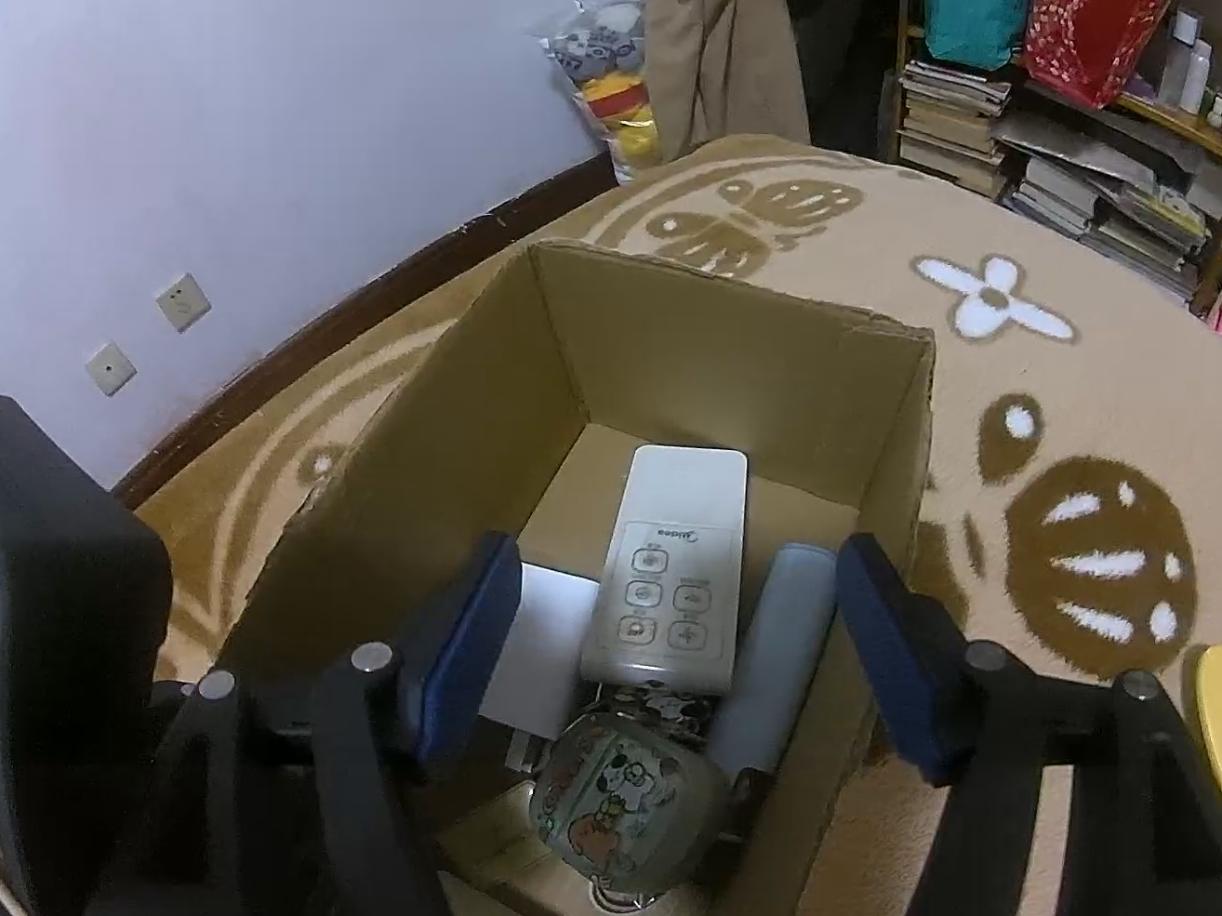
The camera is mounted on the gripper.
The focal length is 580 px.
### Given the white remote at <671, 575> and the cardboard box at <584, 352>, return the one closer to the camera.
white remote

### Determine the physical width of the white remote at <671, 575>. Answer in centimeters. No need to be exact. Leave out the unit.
5

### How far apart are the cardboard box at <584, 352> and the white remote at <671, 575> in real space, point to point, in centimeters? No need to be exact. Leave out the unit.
10

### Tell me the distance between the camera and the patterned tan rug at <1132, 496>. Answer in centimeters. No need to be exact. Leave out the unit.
21

